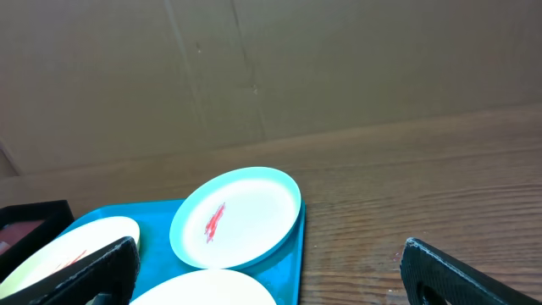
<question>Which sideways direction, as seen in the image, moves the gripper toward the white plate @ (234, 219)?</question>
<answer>left</answer>
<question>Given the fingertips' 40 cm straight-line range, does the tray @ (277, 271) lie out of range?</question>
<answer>no</answer>
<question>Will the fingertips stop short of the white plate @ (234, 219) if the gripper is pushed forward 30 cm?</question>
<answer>no</answer>
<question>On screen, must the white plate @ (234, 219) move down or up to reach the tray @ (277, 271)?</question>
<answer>down</answer>
